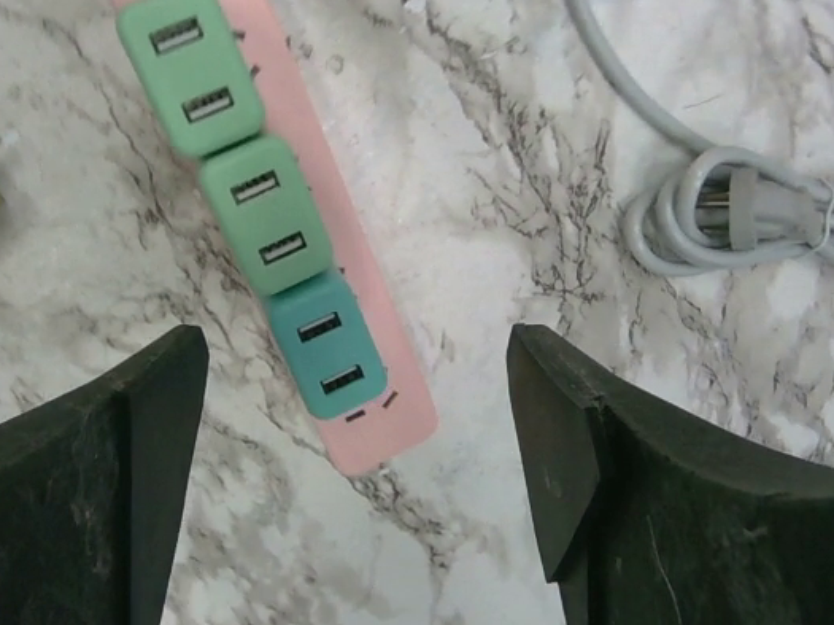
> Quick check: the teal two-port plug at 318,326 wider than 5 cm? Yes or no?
no
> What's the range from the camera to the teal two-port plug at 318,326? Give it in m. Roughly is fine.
0.20
